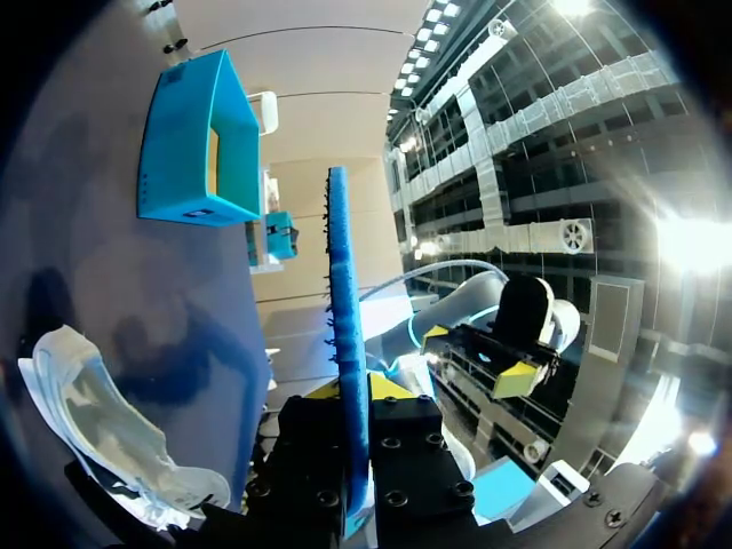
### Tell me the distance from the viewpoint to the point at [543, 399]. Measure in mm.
Depth: 3202 millimeters.

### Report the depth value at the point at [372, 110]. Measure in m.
I'd say 2.013 meters.

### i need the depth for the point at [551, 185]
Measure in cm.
Roughly 281.6 centimeters from the viewpoint.

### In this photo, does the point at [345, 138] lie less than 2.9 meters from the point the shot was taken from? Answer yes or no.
Yes

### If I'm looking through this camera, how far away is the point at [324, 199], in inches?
The camera is 94.9 inches from the point at [324, 199].

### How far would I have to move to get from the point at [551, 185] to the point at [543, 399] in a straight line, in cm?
Approximately 381.5 centimeters.

